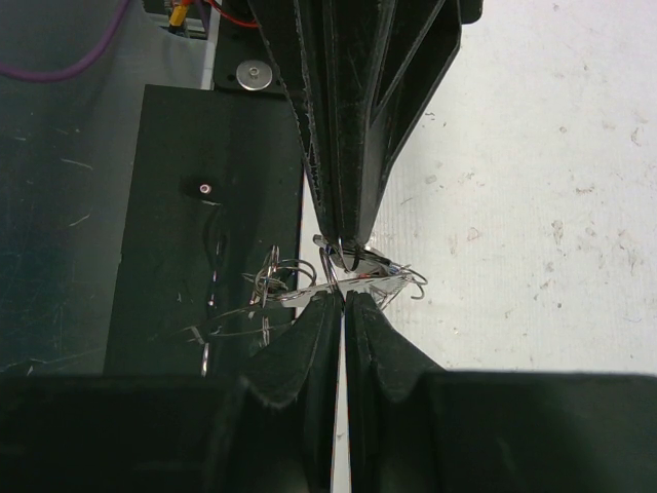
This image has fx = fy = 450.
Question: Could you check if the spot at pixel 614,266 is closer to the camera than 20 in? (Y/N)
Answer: Y

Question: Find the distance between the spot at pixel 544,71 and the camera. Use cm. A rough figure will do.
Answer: 42 cm

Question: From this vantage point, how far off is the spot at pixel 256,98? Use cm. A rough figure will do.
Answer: 38 cm

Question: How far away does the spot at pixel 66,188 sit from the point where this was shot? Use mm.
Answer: 348 mm

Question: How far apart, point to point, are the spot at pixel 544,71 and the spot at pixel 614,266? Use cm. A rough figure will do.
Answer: 20 cm

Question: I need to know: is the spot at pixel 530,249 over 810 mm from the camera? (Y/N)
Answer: N

